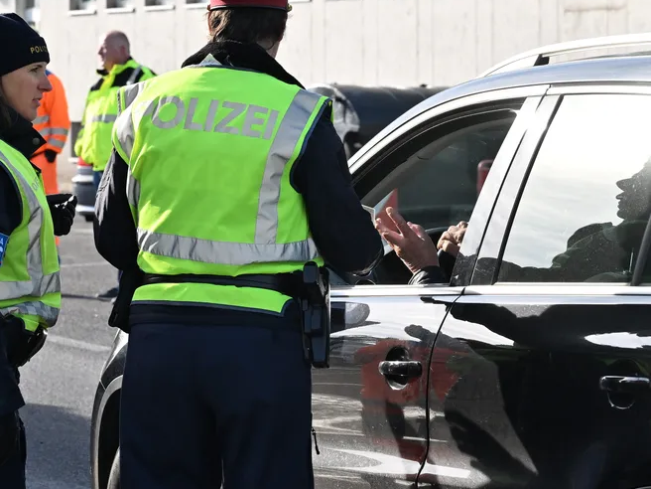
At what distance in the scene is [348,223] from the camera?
20.2 feet

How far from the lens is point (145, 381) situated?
244 inches

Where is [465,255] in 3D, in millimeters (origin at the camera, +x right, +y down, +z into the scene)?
(322, 26, 6751)

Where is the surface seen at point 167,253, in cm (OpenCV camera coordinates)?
(-33, 2, 620)

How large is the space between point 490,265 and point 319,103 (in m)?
0.65

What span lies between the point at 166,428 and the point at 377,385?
2.73 ft

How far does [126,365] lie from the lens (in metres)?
6.33

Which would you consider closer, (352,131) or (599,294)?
(599,294)

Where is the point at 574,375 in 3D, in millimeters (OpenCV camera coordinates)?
(498, 262, 5899)

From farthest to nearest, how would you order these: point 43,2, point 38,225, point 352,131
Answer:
point 43,2 → point 352,131 → point 38,225

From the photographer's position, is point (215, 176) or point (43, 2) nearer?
point (215, 176)

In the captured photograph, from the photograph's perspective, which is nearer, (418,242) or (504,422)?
(504,422)

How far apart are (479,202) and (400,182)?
110 centimetres

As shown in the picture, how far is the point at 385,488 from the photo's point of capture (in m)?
6.86

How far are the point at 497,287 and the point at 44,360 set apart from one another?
1061 centimetres

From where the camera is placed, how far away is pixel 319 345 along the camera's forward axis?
6.17 m

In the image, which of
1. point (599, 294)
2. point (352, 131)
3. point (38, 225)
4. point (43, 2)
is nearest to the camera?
point (599, 294)

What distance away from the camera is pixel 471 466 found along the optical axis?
21.0ft

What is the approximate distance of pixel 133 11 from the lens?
50501 mm

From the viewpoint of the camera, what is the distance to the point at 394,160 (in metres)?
7.58

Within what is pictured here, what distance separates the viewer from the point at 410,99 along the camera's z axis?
2363 cm

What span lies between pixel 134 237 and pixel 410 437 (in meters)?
0.79

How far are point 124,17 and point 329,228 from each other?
45.0 m
